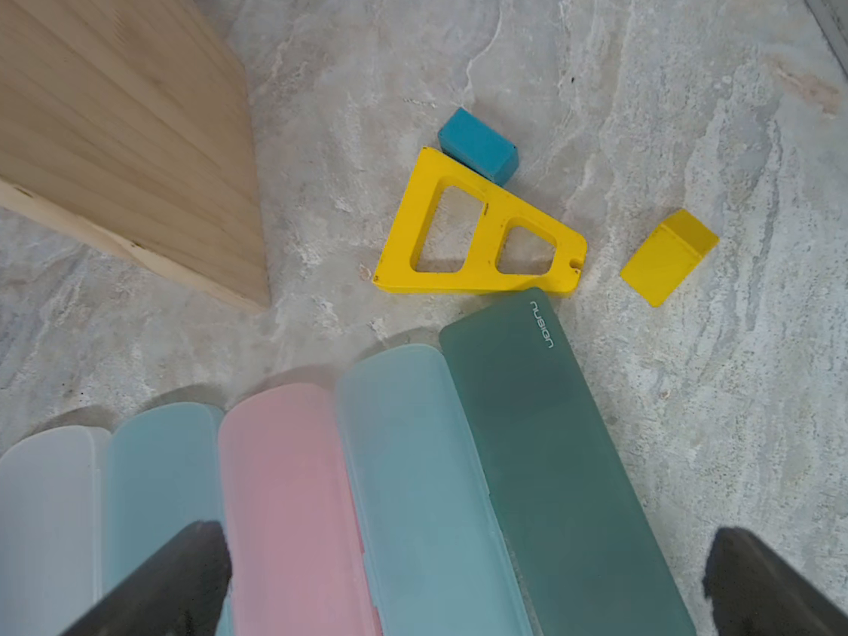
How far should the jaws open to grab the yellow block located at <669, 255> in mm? ~30 mm
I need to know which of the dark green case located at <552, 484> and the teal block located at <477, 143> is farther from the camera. the teal block
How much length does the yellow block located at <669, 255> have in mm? ~54 mm
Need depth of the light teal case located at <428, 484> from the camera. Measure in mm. ~288 mm
